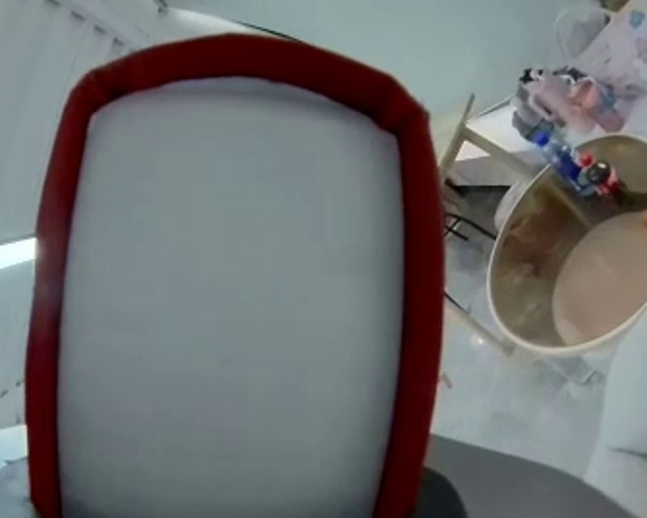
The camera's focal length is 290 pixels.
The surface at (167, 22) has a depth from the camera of 152 centimeters.
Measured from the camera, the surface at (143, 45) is 164 centimeters away.
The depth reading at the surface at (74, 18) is 106 centimeters.
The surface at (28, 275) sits 163 centimeters from the camera.
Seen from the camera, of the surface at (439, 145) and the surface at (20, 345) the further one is the surface at (20, 345).
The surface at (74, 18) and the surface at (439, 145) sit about 218 centimeters from each other.
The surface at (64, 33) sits 105 centimeters from the camera.
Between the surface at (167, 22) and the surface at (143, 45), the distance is 30 centimeters.
